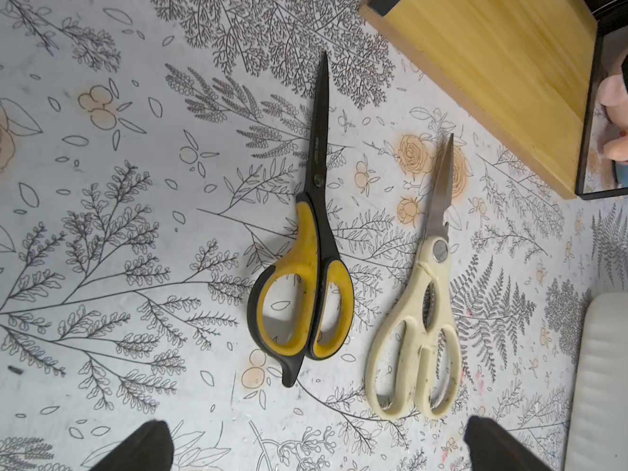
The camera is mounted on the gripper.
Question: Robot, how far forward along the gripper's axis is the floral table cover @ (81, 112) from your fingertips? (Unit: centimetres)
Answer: 8

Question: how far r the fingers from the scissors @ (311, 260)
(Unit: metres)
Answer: 0.09

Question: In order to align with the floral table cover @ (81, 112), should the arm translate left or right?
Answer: left

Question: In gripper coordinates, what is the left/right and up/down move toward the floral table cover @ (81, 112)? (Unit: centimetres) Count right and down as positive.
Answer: [-10, -8]

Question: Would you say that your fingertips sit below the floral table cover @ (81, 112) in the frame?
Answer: yes

